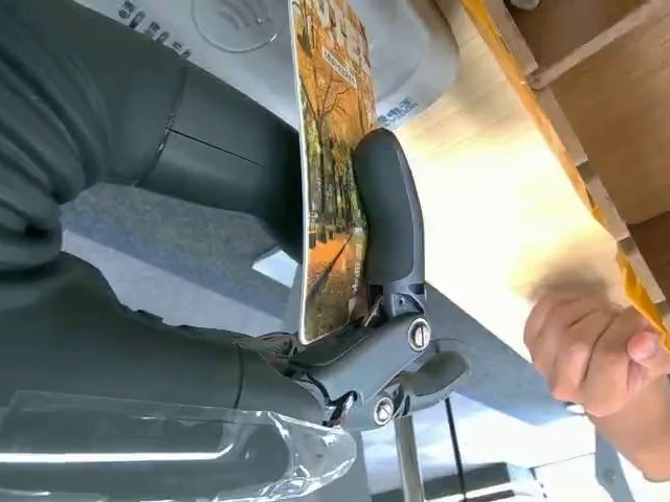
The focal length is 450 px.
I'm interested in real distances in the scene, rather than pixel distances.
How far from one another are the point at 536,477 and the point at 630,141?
18.647ft

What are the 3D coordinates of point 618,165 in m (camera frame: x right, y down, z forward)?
(0.098, -0.030, 0.147)

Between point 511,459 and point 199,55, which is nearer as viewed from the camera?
point 199,55

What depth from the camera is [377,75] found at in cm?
16.4

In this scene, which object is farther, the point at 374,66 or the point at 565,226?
the point at 565,226

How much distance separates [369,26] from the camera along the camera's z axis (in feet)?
0.489

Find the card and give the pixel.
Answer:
(326,178)

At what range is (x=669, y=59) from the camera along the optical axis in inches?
4.91

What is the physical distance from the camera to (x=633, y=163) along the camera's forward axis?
146mm

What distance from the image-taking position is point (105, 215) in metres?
1.296

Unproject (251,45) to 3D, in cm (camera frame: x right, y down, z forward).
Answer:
(-2.7, -6.8, 15.2)

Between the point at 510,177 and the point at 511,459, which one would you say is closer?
the point at 510,177

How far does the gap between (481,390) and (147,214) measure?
2.330 metres

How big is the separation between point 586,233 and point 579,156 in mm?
227

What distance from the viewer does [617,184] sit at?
15.1 centimetres

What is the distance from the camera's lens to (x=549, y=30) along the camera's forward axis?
0.323ft

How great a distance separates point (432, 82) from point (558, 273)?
23.1 centimetres

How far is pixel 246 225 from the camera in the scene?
4.467 feet
